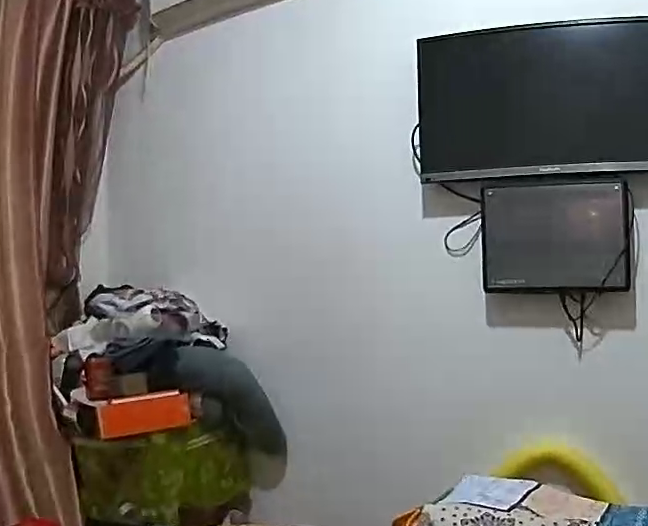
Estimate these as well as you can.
Input: Looking at this photo, what's the depth of the surface at (x=637, y=347)? Answer in metres. Number only.
Output: 1.48
Input: Distance from camera: which is greater, the surface at (x=602, y=443) or the surface at (x=407, y=58)?
Output: surface at (x=407, y=58)
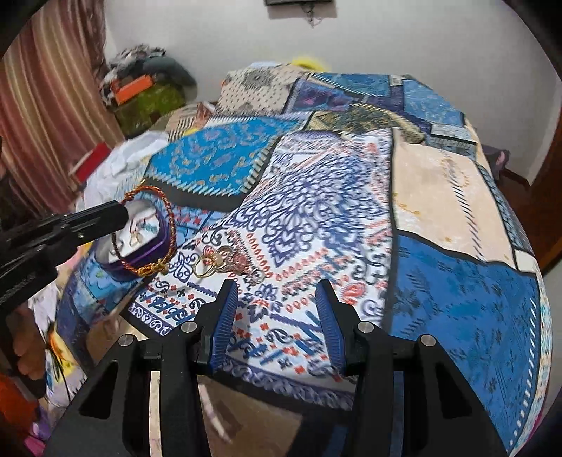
Input: Looking at this photo, what's the depth of the surface at (x=176, y=167)? Answer in metres. Number only.
Output: 0.31
Input: Distance from camera: which is greater, the surface at (x=240, y=372) or the surface at (x=285, y=101)?
Output: surface at (x=285, y=101)
